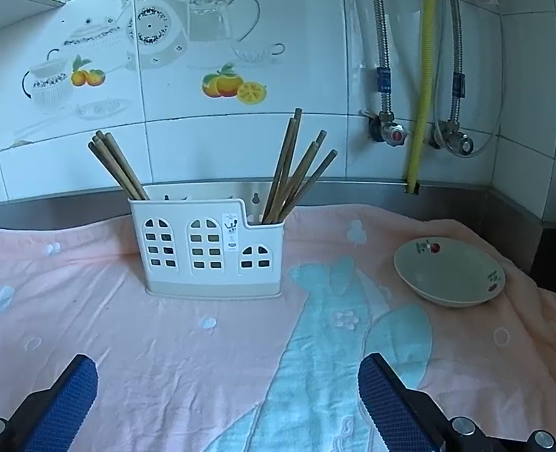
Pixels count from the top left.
Q1. For this image, determine the depth of the small white dish seen at (448,271). Use m.
A1. 0.489

Q2. For this image, determine the depth of the white utensil holder seen at (207,248). Use m.
A2. 0.409

Q3. For this image, determine the depth of pixel (470,413). Use m.
A3. 0.261

Q4. For this image, determine the depth of the yellow hose seen at (425,46). Use m.
A4. 0.433

Q5. For this image, determine the depth of the pink towel seen at (172,362). Use m.
A5. 0.329

